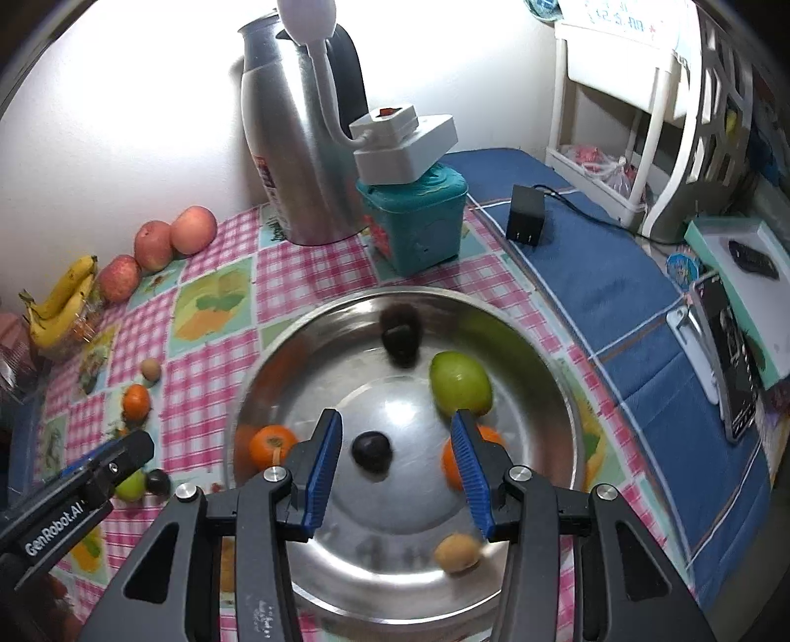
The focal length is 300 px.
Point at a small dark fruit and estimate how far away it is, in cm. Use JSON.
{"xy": [371, 451], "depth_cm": 18.0}
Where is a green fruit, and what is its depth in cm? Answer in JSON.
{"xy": [459, 380], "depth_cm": 18.4}
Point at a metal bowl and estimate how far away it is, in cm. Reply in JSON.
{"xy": [369, 567], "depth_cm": 15.3}
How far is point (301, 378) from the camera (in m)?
0.225
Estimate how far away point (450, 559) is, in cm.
13.8
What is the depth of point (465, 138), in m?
0.422
